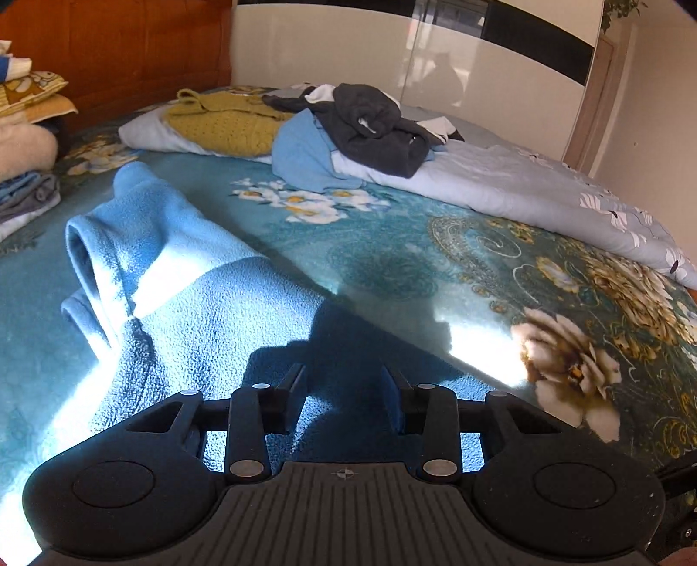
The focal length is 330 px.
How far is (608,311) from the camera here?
352mm

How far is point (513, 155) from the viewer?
73.4 centimetres

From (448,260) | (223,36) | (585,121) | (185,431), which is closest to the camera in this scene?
(185,431)

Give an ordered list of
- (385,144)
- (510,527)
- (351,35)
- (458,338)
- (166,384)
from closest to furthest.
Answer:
(510,527), (166,384), (458,338), (385,144), (351,35)

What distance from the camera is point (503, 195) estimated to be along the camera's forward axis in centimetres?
51.2

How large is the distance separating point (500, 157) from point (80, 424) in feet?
2.915

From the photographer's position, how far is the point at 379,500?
5.2 cm

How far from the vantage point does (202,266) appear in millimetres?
214

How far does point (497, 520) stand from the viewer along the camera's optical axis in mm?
42

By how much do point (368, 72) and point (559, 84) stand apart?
3.636ft

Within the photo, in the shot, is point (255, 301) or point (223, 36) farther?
point (223, 36)

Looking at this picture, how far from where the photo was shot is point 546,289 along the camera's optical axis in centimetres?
36.3

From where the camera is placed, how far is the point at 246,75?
1597mm

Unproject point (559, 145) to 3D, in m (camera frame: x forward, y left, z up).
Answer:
(1.528, -1.254, 0.836)

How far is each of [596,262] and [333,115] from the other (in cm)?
55.1

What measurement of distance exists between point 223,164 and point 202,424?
53.5cm

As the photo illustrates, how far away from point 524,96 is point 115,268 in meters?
1.989

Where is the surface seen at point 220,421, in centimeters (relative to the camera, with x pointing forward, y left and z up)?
(8.7, 3.9, -4.1)

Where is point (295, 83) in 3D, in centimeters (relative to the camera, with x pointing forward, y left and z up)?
(161.1, 30.0, 115.6)

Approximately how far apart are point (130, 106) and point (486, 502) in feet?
4.304

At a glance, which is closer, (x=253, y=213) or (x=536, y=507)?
(x=536, y=507)

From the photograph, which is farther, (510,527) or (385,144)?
(385,144)

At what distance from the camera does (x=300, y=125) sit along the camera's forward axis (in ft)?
1.636
